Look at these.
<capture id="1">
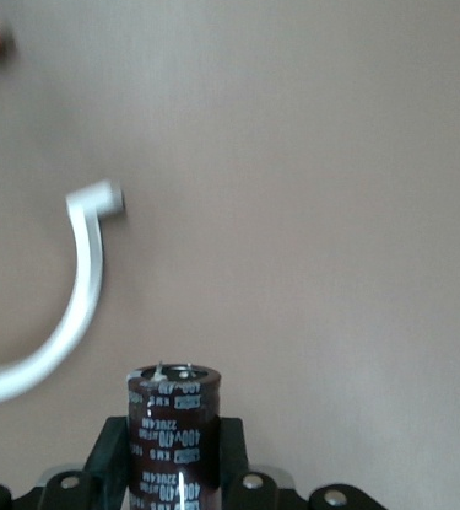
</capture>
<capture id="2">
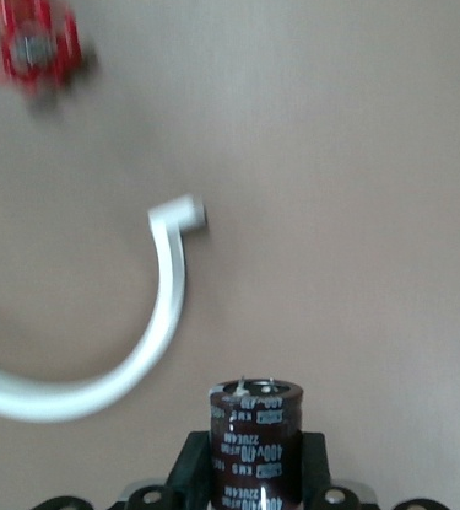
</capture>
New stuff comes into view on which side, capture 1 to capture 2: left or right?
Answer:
Left.
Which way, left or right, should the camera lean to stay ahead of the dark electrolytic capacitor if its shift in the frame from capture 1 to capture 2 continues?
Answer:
Right.
